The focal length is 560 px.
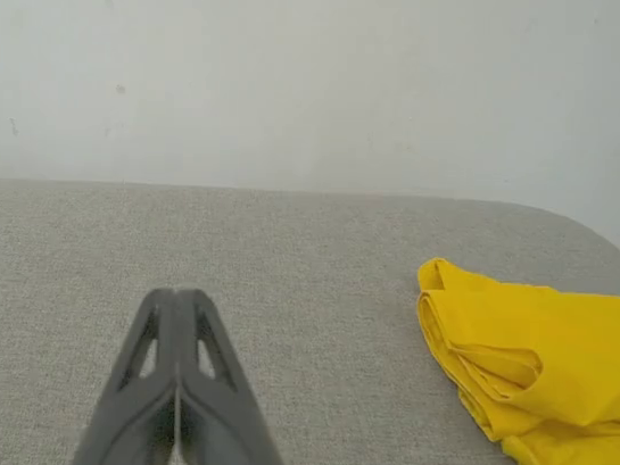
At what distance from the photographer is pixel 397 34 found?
584 mm

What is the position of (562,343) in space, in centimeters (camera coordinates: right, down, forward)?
(11.6, 5.3, 29.6)

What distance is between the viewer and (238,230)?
0.42m

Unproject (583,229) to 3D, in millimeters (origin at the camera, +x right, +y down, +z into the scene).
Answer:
(229, -3, 543)

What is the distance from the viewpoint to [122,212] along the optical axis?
1.373 ft

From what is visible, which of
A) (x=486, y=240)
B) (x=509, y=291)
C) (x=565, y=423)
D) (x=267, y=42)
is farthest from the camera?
(x=267, y=42)

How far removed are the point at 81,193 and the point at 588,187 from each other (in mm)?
561

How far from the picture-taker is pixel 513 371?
28.6 centimetres

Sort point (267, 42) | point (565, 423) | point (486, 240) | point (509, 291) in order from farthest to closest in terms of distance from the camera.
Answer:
point (267, 42) > point (486, 240) > point (509, 291) > point (565, 423)

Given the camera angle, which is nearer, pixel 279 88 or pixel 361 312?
pixel 361 312

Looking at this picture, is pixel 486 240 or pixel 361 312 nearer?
pixel 361 312

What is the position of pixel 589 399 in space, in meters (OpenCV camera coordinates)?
(0.117, 0.072, 0.270)

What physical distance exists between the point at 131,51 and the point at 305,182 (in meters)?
0.24

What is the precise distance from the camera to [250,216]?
44.1 centimetres

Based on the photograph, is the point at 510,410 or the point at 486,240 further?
the point at 486,240

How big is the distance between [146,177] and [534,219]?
390mm

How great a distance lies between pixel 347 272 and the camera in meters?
0.39

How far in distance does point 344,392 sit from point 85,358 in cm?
13.4

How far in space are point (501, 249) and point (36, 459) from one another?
1.186 ft

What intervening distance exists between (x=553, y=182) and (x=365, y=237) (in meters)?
0.35

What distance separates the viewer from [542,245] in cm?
48.8

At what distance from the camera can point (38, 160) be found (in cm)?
59.6

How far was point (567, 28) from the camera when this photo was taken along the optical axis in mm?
606
